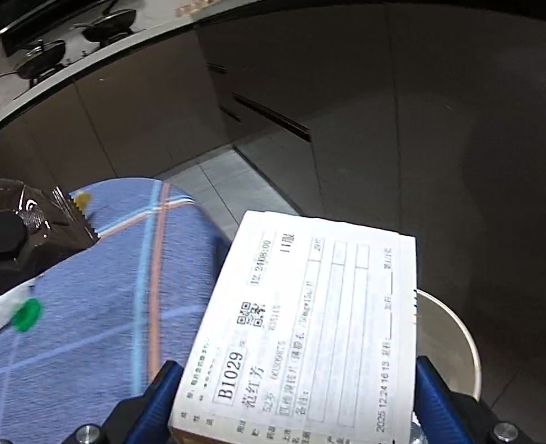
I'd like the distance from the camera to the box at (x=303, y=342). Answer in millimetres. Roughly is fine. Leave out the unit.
104
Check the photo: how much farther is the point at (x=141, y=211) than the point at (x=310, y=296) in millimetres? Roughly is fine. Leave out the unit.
237
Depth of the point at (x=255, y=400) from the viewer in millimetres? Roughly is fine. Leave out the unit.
90
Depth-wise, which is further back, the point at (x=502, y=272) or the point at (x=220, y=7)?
point at (x=220, y=7)
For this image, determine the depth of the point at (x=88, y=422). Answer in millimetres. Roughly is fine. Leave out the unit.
166
